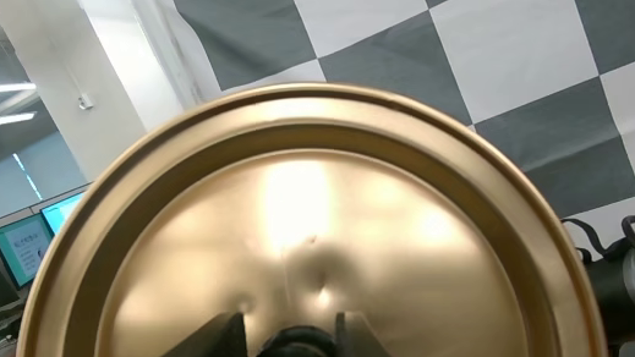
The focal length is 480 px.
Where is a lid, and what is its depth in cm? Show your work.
Position in the image: (289, 206)
Endpoints: (57, 235), (598, 313)
Apparent size = √((598 − 57)² + (313 − 235)²) = 547 px
True size ≈ 16.8 cm
Distance = focal length × true size / apparent size = 480 × 16.8 / 547 = 14.7 cm
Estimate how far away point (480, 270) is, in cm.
15.1
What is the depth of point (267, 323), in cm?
15.2
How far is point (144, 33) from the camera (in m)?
0.65
